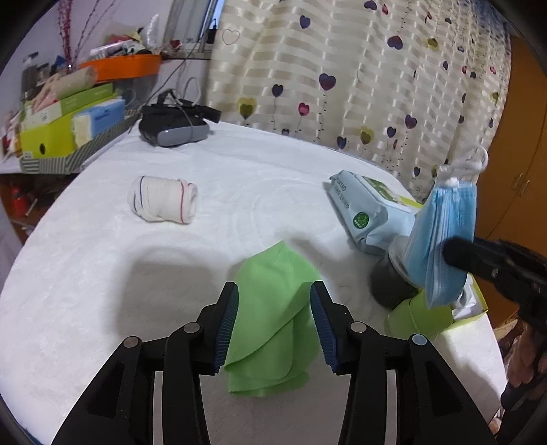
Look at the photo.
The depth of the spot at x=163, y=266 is 18 cm.
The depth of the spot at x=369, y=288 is 22 cm.
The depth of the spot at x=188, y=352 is 6 cm.
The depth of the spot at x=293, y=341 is 12 cm.
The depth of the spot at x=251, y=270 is 14 cm.
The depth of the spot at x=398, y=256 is 18 cm.
